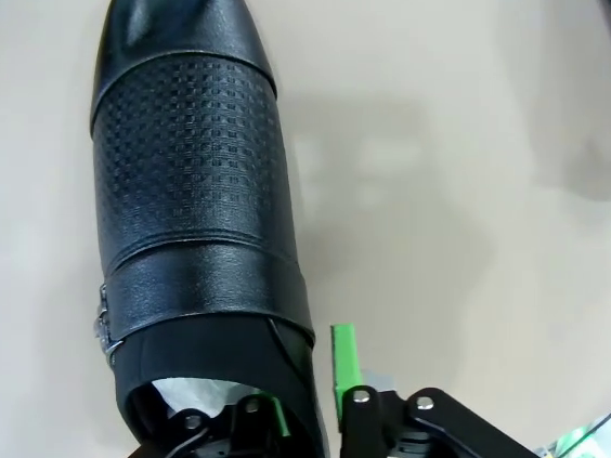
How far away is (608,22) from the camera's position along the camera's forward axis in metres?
0.170

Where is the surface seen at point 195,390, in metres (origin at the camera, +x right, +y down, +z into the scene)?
(-0.036, 0.053, 0.118)

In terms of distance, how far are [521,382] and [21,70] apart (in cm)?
35.7

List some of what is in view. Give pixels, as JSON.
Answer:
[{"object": "small metal buckle", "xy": [104, 327]}]

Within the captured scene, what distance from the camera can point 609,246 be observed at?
0.651 feet

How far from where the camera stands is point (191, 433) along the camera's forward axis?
91 mm

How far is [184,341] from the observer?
0.100 metres

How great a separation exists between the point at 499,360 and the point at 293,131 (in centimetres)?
17.8

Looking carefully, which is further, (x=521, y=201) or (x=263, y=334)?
(x=521, y=201)

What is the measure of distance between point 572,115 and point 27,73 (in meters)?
0.307

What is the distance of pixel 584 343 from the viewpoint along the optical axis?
0.212m

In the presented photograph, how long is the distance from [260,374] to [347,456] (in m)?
0.034

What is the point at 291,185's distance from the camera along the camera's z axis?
18.6cm

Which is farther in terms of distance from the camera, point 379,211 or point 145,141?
point 379,211

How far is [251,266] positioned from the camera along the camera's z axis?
117 millimetres

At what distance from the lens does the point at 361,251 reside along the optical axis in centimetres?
19.3

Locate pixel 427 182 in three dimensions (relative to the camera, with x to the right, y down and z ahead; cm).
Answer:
(6.0, -2.3, 18.7)
